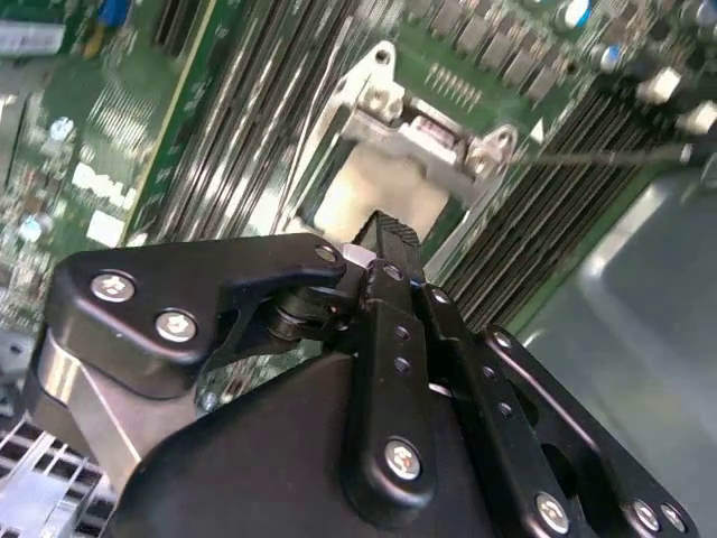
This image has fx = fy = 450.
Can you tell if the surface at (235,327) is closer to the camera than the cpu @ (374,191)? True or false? True.
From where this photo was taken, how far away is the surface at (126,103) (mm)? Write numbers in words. One hundred sixty-eight millimetres.
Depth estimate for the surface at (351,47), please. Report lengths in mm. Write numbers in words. One hundred fifty-nine millimetres.
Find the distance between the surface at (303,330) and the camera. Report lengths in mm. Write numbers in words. One hundred thirteen millimetres.
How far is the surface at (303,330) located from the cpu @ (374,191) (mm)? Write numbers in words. Eighty millimetres.
